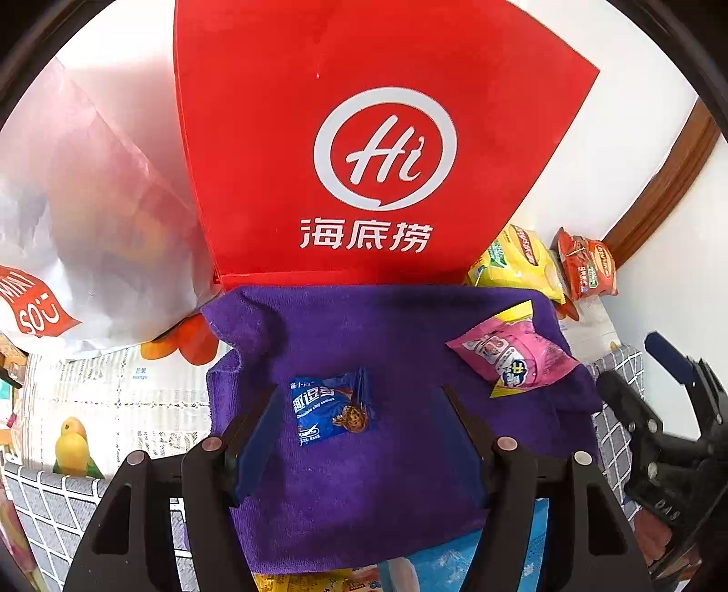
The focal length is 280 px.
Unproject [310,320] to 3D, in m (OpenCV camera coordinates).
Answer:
(-0.040, 0.004, 0.238)

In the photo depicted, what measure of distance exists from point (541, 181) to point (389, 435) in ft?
1.189

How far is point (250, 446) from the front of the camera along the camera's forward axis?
7.6 centimetres

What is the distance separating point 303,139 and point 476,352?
211 millimetres

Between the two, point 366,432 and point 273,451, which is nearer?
point 273,451

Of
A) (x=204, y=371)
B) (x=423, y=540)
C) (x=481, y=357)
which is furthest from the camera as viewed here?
(x=481, y=357)

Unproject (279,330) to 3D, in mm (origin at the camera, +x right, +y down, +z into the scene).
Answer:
(-66, 12, 228)

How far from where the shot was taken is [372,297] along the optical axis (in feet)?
0.787

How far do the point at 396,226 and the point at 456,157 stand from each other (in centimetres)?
6.5

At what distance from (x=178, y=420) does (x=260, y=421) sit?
15.0 centimetres

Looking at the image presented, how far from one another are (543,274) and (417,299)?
0.205 meters

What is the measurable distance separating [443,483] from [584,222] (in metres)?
0.497

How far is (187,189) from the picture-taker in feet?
0.611

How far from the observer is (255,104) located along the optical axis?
0.098m

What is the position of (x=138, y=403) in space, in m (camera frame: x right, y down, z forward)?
(-0.185, 0.074, 0.174)

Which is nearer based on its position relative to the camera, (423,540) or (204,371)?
(423,540)

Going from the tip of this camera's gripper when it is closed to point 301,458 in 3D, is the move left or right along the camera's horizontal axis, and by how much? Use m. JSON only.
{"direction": "left", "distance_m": 0.041}

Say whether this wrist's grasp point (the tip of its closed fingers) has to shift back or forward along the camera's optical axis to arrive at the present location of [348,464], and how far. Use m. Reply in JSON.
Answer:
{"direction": "forward", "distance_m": 0.055}

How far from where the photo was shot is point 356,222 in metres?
0.181

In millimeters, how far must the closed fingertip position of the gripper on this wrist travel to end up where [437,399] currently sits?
40

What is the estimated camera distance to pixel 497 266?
0.279 meters

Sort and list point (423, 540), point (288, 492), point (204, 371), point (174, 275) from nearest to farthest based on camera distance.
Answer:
point (423, 540), point (288, 492), point (174, 275), point (204, 371)

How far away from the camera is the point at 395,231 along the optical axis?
193 mm

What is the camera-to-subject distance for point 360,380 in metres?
0.210

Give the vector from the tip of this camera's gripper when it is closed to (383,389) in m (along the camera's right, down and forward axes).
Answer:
(0.021, 0.025, 0.092)

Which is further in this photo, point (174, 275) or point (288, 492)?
point (174, 275)

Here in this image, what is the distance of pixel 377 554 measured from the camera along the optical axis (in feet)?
0.420
